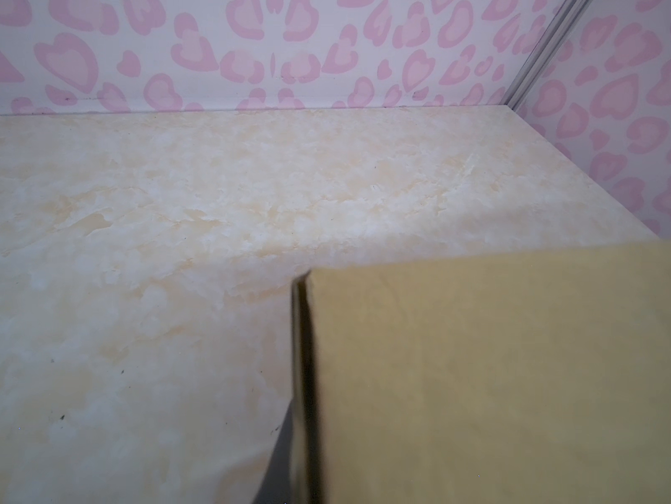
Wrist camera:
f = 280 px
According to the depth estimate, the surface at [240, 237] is 13.4 in from the camera.
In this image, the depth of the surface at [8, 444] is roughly 7.4 in.
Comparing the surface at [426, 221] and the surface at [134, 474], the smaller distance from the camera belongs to the surface at [134, 474].
